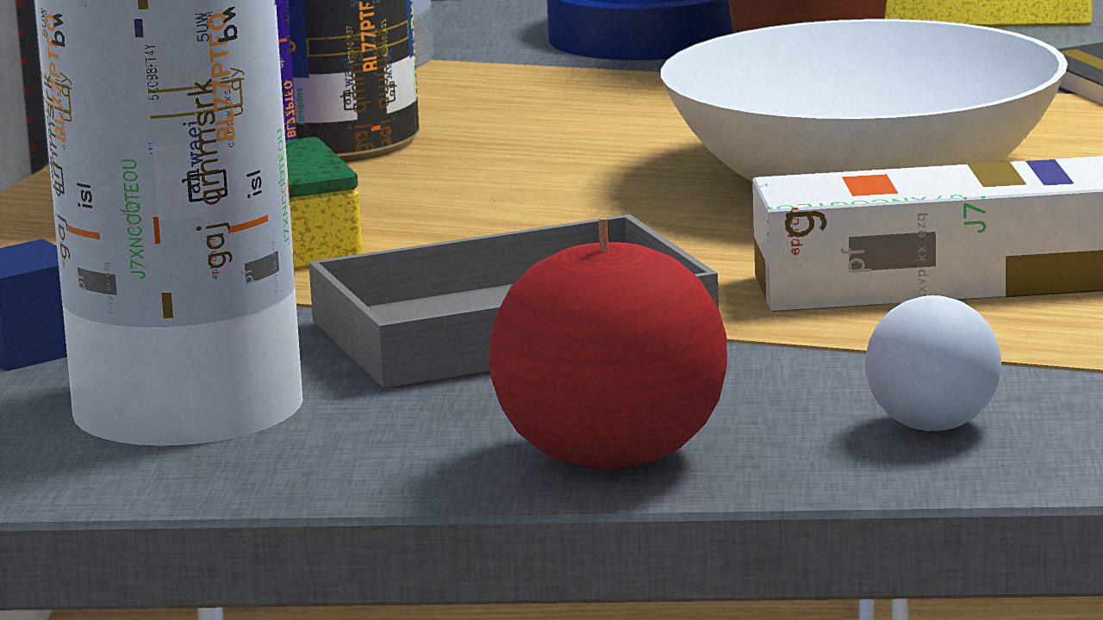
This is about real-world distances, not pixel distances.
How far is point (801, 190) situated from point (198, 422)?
0.242m

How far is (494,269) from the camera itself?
123.7cm

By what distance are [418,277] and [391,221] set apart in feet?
0.361

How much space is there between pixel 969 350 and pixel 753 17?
1.462ft

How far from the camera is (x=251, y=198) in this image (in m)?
1.094

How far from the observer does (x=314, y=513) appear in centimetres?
104.4

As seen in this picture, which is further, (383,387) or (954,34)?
(954,34)

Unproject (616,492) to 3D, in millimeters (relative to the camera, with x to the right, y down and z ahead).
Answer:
(20, 55, 1050)

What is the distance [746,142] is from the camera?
1297 mm

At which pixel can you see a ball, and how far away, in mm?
(933,363), 1065 mm

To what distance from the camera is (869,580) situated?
103.3 cm

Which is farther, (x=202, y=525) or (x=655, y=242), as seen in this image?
(x=655, y=242)

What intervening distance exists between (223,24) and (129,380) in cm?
12.0

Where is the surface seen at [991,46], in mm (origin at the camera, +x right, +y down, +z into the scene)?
(177, -106, 1388)

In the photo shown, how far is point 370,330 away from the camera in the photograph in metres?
1.153

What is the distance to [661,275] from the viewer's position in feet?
3.436

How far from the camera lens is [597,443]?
3.423 ft

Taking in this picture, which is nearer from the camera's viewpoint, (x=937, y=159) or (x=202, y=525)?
(x=202, y=525)
